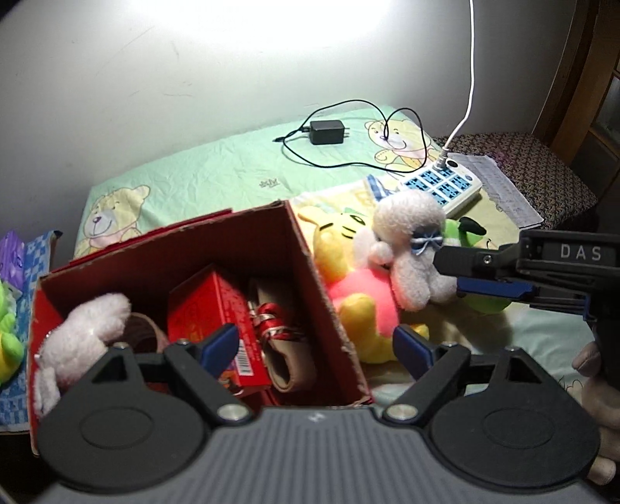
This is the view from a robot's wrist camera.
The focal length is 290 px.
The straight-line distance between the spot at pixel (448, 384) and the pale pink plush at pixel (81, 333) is 268 mm.
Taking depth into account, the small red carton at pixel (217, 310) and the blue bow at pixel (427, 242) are 209 mm apart.
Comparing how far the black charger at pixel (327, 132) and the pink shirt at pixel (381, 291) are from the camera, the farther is the black charger.
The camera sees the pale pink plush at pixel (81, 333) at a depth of 180 mm.
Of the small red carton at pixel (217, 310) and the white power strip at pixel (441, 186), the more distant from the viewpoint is the white power strip.
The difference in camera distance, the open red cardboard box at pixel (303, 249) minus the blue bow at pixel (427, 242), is -39 mm.
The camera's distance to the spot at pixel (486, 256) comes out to 133 mm.
